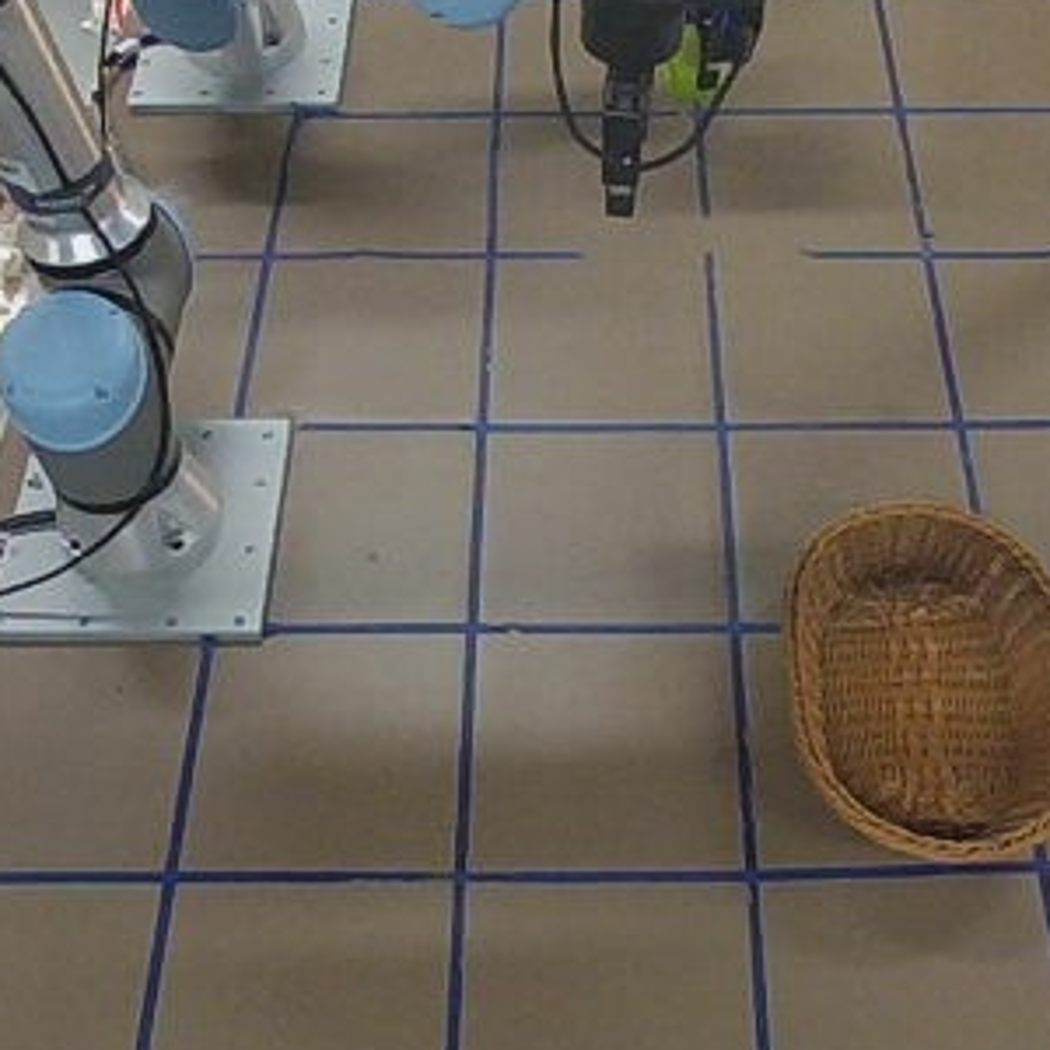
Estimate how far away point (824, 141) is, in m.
1.513
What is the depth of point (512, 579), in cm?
121.3
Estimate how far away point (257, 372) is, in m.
1.341
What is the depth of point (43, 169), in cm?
99.6
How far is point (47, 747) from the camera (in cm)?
112.3
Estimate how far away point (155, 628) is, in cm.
117.8
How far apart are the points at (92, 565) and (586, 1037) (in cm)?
61.7
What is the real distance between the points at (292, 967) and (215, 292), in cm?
76.5
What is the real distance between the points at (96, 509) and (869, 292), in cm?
82.6
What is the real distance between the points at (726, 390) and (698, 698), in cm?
36.3
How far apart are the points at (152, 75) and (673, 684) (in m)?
1.037
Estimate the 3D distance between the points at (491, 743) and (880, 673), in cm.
34.6
